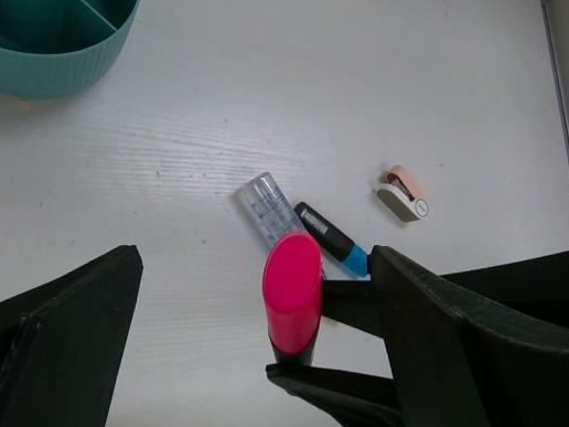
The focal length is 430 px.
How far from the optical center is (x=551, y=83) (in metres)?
0.743

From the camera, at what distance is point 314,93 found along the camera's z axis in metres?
0.487

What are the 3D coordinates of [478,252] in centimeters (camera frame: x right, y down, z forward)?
(25.6, 5.1, 57.7)

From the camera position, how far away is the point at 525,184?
2.146ft

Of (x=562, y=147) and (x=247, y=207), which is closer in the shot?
(x=247, y=207)

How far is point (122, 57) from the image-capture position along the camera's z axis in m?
0.385

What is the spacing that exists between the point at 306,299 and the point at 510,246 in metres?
0.584

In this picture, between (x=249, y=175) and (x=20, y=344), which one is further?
(x=249, y=175)

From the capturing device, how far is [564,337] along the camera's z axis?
0.235ft

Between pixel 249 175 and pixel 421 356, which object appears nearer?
pixel 421 356

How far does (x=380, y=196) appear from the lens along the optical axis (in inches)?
19.91

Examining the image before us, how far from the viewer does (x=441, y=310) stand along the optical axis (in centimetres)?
9.1

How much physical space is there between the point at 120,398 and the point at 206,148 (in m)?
0.229

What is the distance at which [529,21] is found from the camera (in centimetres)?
74.0

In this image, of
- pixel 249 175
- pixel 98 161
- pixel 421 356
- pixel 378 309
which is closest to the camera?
pixel 421 356

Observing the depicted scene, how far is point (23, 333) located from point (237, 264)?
1.079ft

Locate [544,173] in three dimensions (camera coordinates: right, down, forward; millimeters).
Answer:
(407, -63, 684)

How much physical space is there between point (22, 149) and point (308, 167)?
0.268 metres

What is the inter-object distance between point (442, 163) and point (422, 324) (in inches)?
20.05

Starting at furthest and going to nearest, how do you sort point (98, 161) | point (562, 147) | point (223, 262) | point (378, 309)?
point (562, 147)
point (223, 262)
point (98, 161)
point (378, 309)

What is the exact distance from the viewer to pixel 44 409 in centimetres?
8.7

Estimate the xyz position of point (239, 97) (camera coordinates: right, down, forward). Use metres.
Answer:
(-0.046, -0.118, 0.438)

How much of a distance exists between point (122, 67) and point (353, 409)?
350 mm
